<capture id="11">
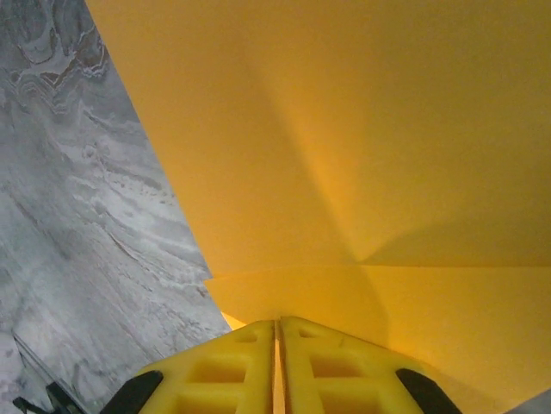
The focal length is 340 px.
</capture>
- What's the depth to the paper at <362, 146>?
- Approximately 6.1 cm
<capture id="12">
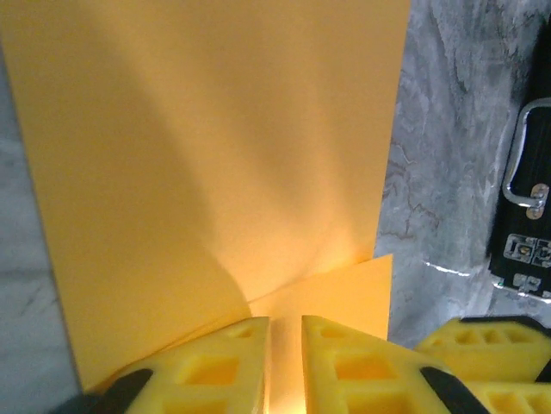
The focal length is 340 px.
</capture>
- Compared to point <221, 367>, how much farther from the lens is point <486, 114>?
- Approximately 17.1 cm
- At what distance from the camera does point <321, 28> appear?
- Approximately 8.8 cm
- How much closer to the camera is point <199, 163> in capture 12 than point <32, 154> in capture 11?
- 13.2 cm
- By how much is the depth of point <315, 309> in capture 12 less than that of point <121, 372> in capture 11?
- 9.8 cm
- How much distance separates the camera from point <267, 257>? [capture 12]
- Approximately 9.1 cm
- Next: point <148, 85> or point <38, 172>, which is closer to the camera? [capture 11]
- Point <148, 85>
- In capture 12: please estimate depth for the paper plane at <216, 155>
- Approximately 7.1 cm
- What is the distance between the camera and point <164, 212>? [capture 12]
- Approximately 6.5 cm
